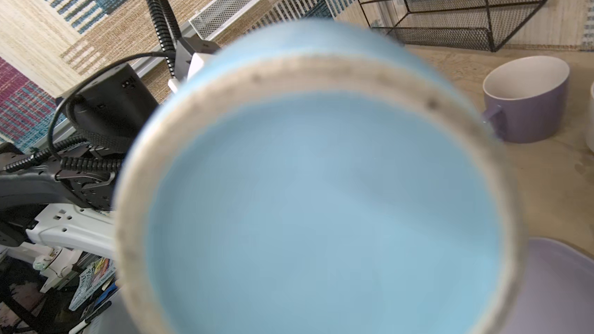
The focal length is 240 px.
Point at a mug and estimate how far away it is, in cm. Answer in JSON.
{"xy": [525, 87], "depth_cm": 36.4}
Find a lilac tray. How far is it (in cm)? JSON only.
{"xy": [574, 320], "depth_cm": 22.2}
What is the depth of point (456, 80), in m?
0.516
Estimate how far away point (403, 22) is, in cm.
67.8
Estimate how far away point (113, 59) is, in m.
0.553
